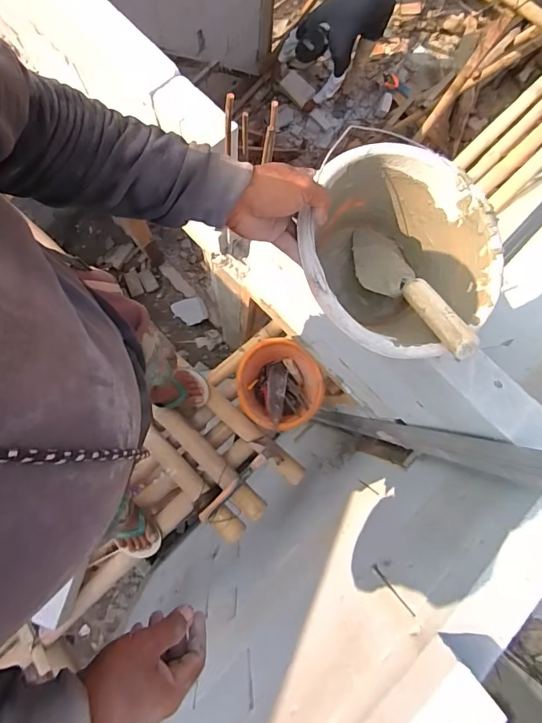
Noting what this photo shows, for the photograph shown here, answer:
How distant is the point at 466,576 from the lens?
0.679 meters

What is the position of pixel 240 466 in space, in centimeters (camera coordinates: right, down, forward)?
(-9.8, 30.4, 139.2)

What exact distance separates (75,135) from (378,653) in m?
0.791

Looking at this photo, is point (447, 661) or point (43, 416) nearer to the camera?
point (43, 416)

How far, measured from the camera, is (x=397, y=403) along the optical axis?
1008 millimetres

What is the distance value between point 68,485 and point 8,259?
150 mm

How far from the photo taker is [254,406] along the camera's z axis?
135.2cm

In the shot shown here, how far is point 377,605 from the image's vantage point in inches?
31.59

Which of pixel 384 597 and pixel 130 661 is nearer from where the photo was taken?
pixel 130 661

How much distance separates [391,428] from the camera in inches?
44.27

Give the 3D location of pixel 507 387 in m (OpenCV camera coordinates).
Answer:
(0.358, 0.030, 0.684)

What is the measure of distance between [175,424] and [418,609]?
843 millimetres

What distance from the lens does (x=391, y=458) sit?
1204 millimetres

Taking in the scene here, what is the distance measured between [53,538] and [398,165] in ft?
1.743

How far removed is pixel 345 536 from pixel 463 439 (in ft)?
1.480

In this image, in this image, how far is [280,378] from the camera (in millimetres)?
1395

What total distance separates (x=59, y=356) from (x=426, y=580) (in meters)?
0.695

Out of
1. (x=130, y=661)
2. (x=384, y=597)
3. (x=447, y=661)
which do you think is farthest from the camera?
(x=384, y=597)

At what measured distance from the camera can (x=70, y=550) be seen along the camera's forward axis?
12.69 inches

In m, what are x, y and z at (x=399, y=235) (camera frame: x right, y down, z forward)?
(0.204, -0.206, 0.664)

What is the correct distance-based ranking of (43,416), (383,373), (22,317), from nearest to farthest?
(22,317) < (43,416) < (383,373)

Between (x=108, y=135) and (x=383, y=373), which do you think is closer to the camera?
(x=108, y=135)

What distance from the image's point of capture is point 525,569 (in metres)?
0.660
